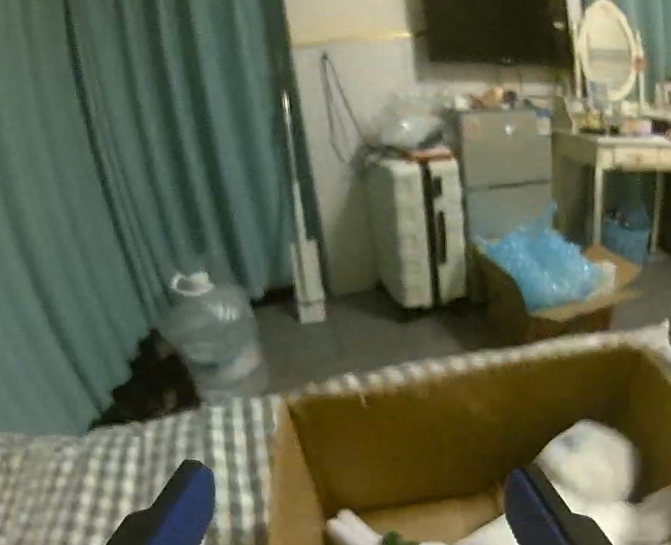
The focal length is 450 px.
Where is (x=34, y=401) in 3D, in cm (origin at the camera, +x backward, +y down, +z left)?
(-99.0, 30.8, 82.2)

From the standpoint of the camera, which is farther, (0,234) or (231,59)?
(231,59)

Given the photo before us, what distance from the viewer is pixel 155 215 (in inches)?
73.04

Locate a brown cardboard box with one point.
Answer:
[290,518]

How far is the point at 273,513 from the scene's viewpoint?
158mm

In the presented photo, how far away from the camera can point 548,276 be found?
4.249 ft

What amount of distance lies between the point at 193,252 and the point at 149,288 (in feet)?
0.84

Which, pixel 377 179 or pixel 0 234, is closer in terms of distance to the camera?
pixel 0 234

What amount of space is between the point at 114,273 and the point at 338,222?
3.181 ft

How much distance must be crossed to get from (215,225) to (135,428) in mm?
1635

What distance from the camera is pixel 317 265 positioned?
1891 millimetres

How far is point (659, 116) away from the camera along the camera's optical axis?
1621 millimetres

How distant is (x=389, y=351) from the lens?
1.59 meters

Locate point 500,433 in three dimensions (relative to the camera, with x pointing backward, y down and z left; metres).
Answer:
(-0.235, 0.090, -0.095)

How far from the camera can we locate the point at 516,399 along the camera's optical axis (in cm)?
22.6

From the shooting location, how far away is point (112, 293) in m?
1.65

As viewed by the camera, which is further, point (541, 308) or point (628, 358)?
point (541, 308)

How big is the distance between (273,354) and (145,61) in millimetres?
1348
